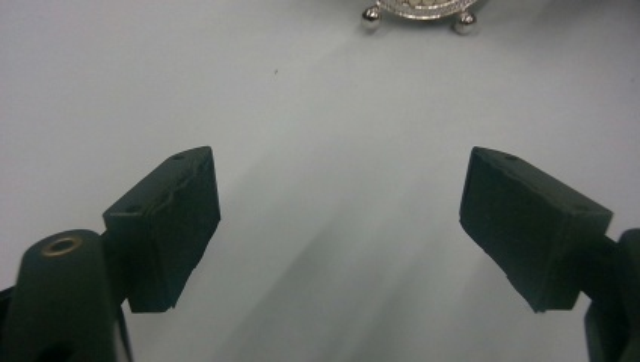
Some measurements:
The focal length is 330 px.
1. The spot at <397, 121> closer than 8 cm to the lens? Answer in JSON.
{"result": false}
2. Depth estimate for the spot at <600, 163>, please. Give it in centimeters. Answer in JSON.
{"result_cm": 14.3}
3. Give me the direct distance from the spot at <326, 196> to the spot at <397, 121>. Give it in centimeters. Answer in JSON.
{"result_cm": 5.6}
